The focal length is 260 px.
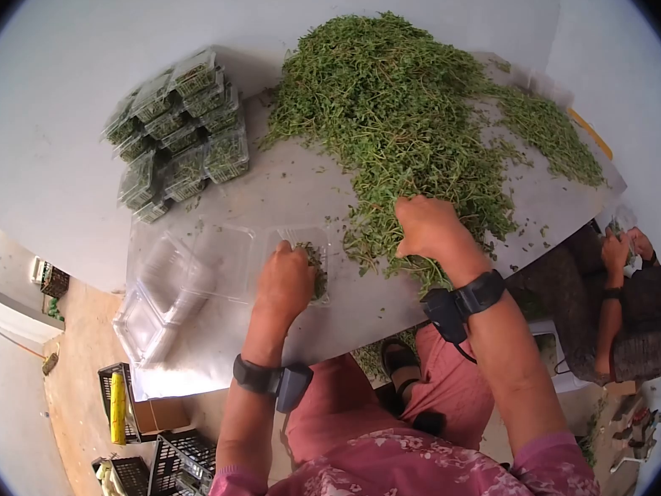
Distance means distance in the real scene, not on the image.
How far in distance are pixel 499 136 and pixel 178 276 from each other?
795mm

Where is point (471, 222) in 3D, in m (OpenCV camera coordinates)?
(0.235, -0.044, 0.387)

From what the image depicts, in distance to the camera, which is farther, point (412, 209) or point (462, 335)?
point (412, 209)

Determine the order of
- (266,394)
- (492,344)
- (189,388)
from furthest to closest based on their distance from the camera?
(189,388)
(266,394)
(492,344)

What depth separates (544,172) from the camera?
0.458 m

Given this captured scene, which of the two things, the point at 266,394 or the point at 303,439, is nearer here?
the point at 266,394

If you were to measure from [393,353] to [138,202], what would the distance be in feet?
2.457

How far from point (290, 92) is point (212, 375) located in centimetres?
69.1

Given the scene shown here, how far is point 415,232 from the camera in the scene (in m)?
0.302

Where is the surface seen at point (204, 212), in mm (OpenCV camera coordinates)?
(-277, -81, 522)

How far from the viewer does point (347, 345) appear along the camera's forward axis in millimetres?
365

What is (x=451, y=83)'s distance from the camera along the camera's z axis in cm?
59.1

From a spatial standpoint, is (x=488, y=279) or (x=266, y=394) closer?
(x=488, y=279)

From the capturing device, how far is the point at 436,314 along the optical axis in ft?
0.883

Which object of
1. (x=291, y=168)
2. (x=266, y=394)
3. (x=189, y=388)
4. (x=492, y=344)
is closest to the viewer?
(x=492, y=344)

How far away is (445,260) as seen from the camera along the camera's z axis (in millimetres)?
269

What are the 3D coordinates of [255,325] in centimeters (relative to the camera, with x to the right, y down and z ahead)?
(-9.3, 9.5, 30.2)

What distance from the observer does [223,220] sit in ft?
1.637

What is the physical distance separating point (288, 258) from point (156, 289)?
303mm

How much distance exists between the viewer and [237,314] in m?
0.419

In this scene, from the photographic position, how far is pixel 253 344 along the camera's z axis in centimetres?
29.2

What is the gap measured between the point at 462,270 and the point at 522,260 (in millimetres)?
232

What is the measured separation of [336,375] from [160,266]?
1.346 ft
